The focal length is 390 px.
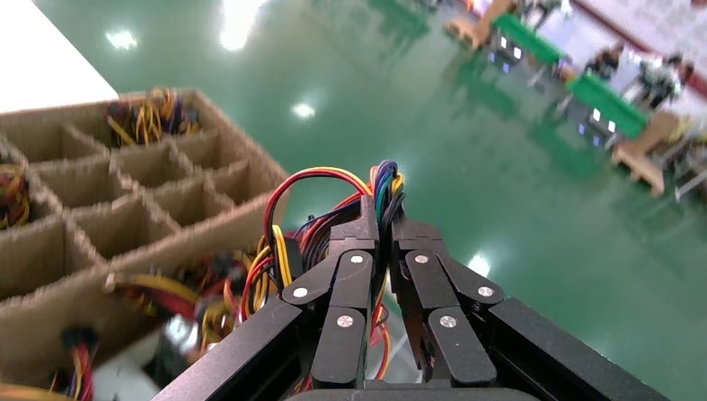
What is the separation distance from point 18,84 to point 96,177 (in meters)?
0.426

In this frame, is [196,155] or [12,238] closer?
[12,238]

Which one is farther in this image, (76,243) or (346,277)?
(76,243)

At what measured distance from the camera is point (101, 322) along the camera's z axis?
1.396 ft

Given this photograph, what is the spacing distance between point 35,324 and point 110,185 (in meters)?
0.215

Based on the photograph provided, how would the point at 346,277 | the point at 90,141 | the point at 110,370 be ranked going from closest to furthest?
the point at 346,277, the point at 110,370, the point at 90,141

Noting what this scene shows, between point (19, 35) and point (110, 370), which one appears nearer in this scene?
point (110, 370)

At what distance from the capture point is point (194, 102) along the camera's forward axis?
2.176 ft

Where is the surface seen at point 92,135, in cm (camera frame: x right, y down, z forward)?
(-37.1, -9.3, 55.7)

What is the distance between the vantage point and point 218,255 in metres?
0.473

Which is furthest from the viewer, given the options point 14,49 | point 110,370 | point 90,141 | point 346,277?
point 14,49

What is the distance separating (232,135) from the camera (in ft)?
2.132

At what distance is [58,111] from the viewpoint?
0.517m

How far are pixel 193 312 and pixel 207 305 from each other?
18 mm

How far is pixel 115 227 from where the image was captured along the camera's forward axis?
48.7 centimetres

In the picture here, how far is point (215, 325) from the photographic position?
385 millimetres

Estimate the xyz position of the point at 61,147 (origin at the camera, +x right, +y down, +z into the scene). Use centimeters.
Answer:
(-39.6, -7.2, 52.9)

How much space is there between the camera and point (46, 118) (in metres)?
0.508

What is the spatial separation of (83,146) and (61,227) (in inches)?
5.50

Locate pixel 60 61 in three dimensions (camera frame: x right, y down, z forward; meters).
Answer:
(-0.628, -0.298, 0.839)

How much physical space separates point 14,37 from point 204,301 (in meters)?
0.845

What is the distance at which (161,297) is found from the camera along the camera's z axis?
0.381 meters
